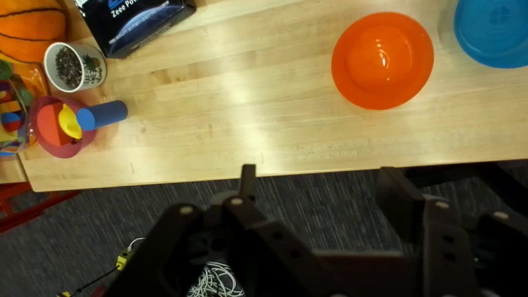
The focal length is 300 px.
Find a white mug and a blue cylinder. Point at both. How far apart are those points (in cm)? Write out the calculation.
White mug: at (93, 68), depth ≈ 51.7 cm
Blue cylinder: at (103, 115), depth ≈ 51.0 cm
Difference in the image plane ≈ 8.4 cm
Depth difference = 51.7 - 51.0 = 0.7 cm
Straight-line distance = √(difference in the image plane² + depth difference²) = √(8.4² + 0.7²) = 8.4 cm
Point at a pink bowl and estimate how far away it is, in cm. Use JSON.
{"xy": [66, 151], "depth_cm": 58.0}
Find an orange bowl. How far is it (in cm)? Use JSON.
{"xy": [382, 62], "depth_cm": 42.2}
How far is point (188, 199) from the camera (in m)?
1.897
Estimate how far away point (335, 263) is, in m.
0.089
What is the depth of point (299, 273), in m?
0.076
